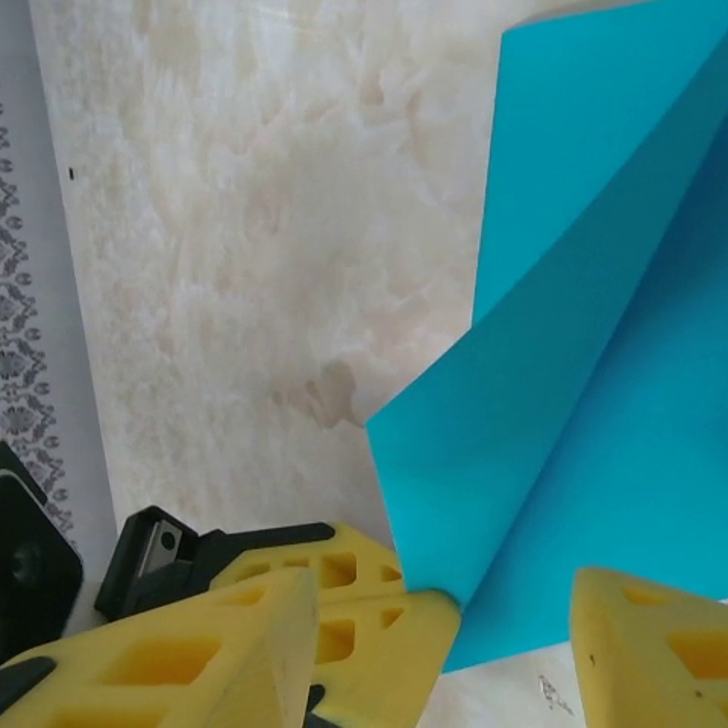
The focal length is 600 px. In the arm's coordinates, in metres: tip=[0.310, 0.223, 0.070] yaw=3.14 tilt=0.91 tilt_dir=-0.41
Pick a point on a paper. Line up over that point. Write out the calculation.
Paper: at (669, 349)
Spot straight below the gripper: (646, 507)
Offset right in the image: about 0.005 m
Offset up in the image: about 0.035 m
Image right, in the arm's axes = (cos(yaw), sin(yaw)) = (cos(3.14), sin(3.14)) = (-1.000, 0.002)
Image up, in the arm's axes = (-sin(yaw), cos(yaw)) = (-0.002, -1.000)
Move = offset right * image right + offset up * image up = 0.005 * (-1.000, 0.002) + 0.035 * (-0.002, -1.000) = (-0.005, -0.035) m
New position = tip + move = (0.310, 0.223) + (-0.005, -0.035) = (0.305, 0.188) m
Length of the move = sqrt((-0.005)^2 + (-0.035)^2) = 0.035 m
Lined up to begin with (within 0.02 m)? 0.035 >= 0.02, so no
